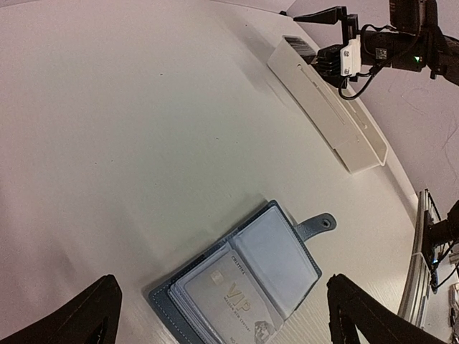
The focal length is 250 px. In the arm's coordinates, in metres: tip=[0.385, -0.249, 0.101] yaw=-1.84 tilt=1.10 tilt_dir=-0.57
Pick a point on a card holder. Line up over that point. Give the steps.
Card holder: at (270, 246)
Spot straight below the gripper: (164, 298)
Offset right in the image ≈ 0.093 m
Offset up in the image ≈ 0.050 m
Image right, in the arm's axes = (cos(yaw), sin(yaw)) = (cos(-1.84), sin(-1.84)) = (-0.266, -0.964)
Image up, in the arm's axes = (-sin(yaw), cos(yaw)) = (0.964, -0.266)
Move = offset right × image right + offset up × image up = 0.093 × (-0.266, -0.964) + 0.050 × (0.964, -0.266) = (0.023, -0.103) m
New position = tip + move = (0.385, -0.249) + (0.023, -0.103) = (0.408, -0.352) m
Distance to move = √(0.023² + (-0.103)²) = 0.106 m
Lined up before the move (within 0.02 m)? 0.106 ≥ 0.02, so no
